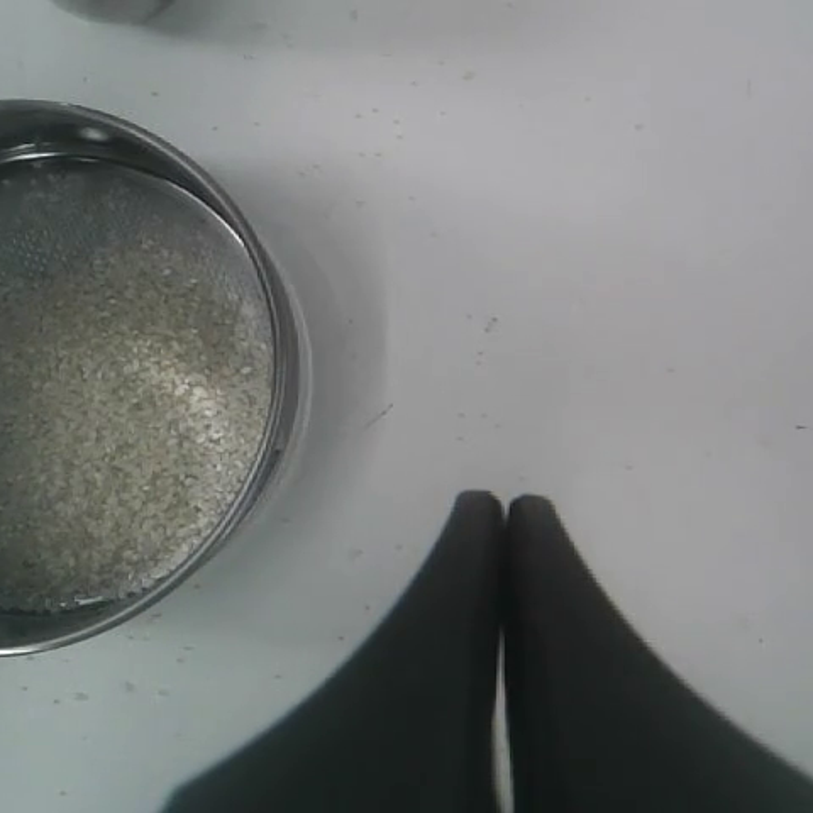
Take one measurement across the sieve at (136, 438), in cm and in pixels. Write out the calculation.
Real size ≈ 19.8 cm
Edges: (136, 127), (136, 612)
Size in the image = 612 - 127 = 485 px
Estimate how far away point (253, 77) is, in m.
0.40
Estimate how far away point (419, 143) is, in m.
0.40
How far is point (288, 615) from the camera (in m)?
0.36
